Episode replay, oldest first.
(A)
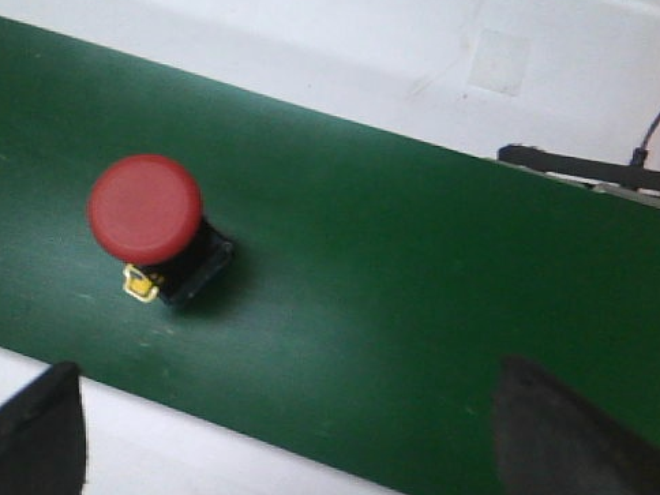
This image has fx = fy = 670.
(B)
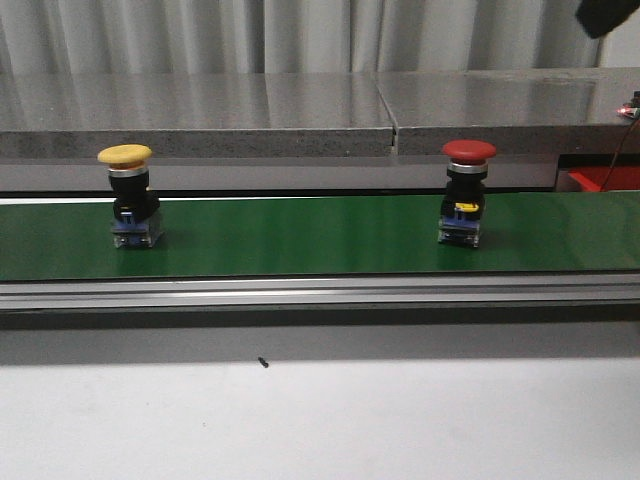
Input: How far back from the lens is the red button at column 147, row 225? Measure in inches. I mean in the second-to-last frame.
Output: 8.5 inches
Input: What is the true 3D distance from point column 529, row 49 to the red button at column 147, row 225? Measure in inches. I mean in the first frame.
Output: 11.2 inches
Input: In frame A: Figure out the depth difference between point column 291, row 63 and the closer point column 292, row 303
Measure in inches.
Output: 4.5 inches
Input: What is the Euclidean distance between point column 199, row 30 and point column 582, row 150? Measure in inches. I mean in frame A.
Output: 9.3 inches
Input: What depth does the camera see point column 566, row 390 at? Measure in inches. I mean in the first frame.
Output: 4.0 inches
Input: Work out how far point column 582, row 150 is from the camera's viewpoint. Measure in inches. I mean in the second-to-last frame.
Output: 15.3 inches
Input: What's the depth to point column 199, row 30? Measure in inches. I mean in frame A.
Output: 16.0 inches
